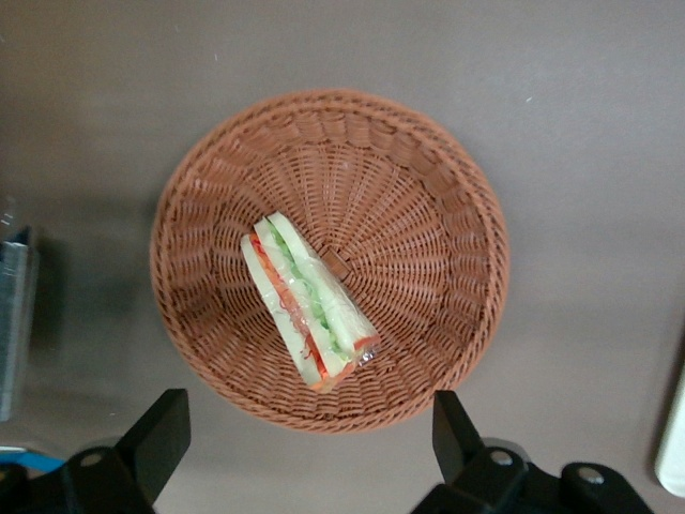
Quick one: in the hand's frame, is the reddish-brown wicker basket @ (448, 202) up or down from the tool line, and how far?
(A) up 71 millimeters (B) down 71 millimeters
A
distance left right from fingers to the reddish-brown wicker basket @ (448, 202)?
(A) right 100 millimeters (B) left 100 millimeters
A
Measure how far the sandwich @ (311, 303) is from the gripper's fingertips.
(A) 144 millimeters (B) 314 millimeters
A
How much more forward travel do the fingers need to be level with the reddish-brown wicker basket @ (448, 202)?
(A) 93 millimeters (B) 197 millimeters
B
